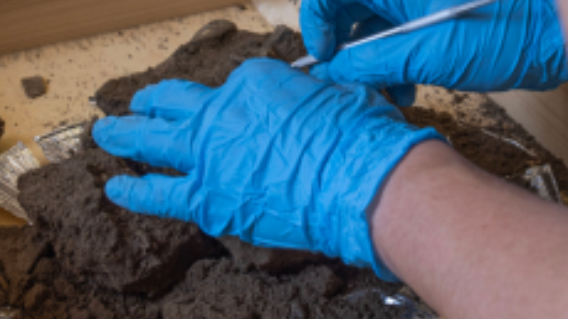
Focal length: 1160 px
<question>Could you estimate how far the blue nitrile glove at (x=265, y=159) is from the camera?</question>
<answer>55.0 centimeters</answer>
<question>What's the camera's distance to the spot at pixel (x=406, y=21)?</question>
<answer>65.7 centimeters</answer>
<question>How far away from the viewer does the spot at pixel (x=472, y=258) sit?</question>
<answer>44.9 centimeters</answer>
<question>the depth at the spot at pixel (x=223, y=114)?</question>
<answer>57.2 centimeters</answer>
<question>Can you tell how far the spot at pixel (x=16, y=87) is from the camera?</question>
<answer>76.1 centimeters</answer>
